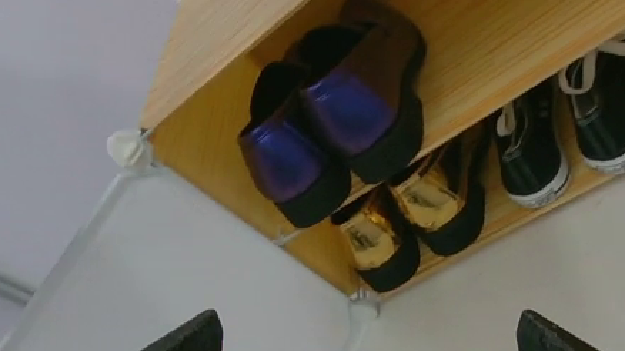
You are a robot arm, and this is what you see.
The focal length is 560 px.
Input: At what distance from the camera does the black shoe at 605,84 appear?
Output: 496 mm.
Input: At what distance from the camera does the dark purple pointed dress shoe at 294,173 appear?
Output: 493 mm.
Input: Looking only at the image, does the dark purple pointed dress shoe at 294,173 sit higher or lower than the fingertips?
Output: Higher.
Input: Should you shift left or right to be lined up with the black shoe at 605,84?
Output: Right.
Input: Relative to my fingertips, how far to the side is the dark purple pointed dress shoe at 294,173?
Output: Left 65 mm.
